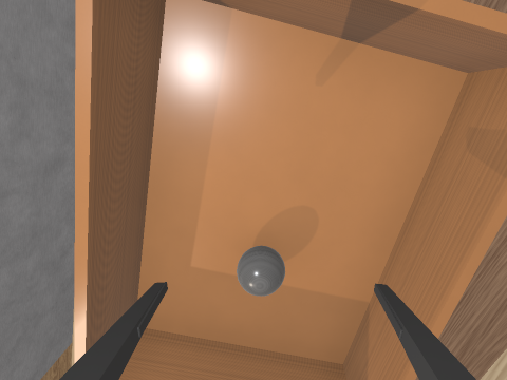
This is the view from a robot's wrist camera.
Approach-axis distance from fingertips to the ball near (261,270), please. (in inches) Roughly 2.1 inches.
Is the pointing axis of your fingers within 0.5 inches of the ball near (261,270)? No
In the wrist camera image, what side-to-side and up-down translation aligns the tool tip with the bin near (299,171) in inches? Approximately 0.9 inches to the right and 1.6 inches up.
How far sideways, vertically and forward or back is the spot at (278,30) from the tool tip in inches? It's 0.2 inches to the right, 5.5 inches up and 3.5 inches forward.
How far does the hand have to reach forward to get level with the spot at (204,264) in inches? Looks like 3.5 inches.
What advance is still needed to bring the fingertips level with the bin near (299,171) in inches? 3.5 inches or so.
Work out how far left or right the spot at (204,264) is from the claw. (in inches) Roughly 2.4 inches to the left.
